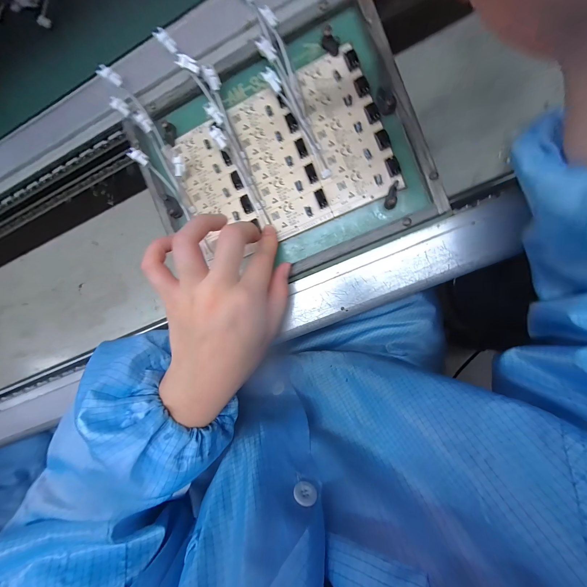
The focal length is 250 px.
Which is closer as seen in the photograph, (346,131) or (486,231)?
(486,231)

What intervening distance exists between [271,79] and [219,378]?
0.800 ft

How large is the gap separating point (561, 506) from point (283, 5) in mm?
398

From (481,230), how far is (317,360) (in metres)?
0.234

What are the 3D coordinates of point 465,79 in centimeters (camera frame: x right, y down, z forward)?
(19.6, -24.4, 28.8)

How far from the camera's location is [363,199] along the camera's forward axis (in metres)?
0.224

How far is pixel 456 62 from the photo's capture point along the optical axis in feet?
0.955

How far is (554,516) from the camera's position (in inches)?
5.43

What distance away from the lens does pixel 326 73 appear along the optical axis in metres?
0.219

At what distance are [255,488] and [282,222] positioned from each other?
0.749ft

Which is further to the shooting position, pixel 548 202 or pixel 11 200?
pixel 11 200

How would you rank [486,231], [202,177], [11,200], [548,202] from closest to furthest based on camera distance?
[548,202] < [486,231] < [202,177] < [11,200]

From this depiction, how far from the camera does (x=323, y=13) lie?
21.0 centimetres

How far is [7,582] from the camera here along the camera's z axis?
18.9 cm

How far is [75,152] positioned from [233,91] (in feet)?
0.586

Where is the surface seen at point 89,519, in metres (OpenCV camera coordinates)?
(-0.159, 0.176, 0.197)

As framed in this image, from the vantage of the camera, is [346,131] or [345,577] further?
[346,131]

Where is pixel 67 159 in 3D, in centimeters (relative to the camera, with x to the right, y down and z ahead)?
(-23.8, -14.2, 26.6)

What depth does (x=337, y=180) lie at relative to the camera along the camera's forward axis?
0.225 meters

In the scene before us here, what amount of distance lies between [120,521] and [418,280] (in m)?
0.312

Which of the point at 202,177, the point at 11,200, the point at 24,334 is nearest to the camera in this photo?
the point at 202,177

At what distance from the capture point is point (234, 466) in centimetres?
23.5

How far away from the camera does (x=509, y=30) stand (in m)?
0.123
